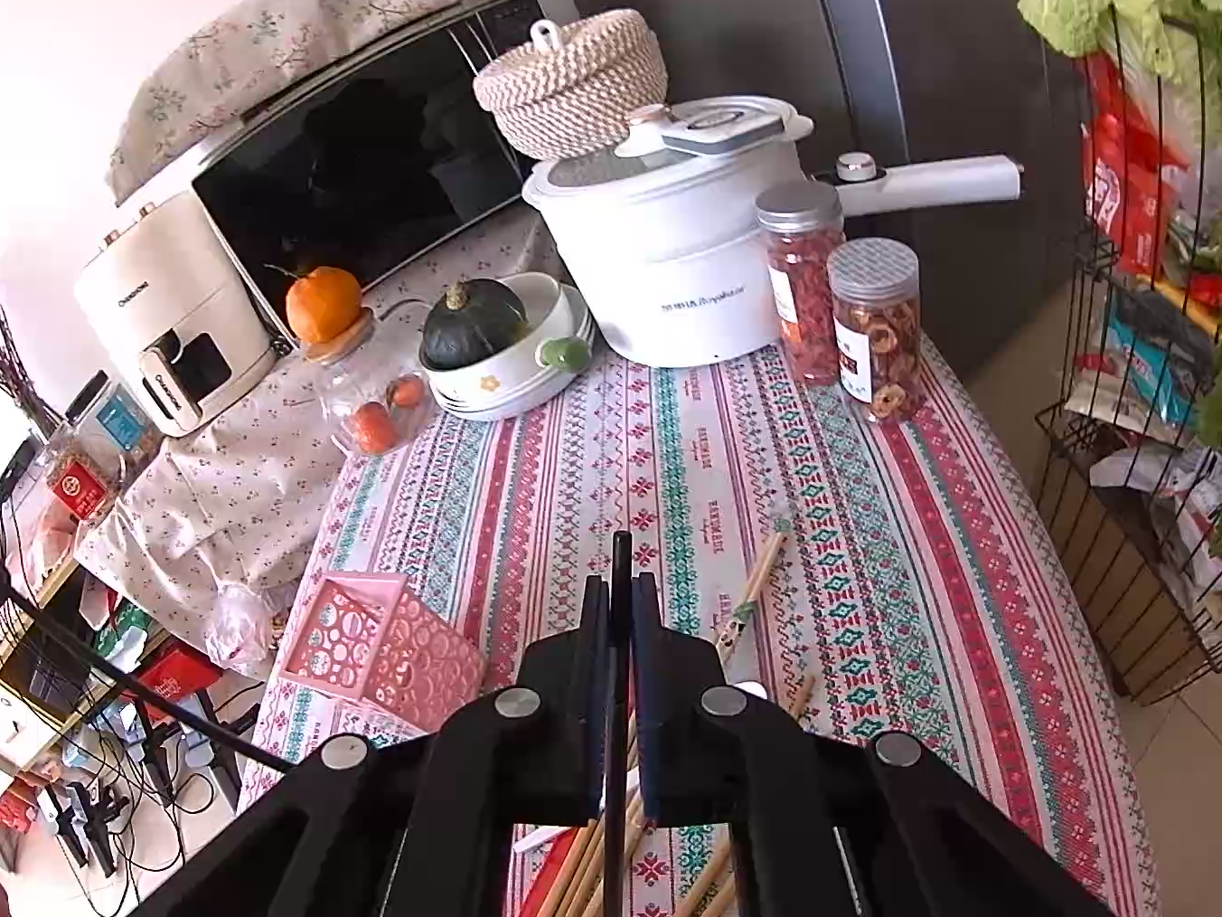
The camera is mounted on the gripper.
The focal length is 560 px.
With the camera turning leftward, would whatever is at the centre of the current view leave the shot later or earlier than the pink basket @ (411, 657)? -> Earlier.
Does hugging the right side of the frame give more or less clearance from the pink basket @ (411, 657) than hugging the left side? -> More.
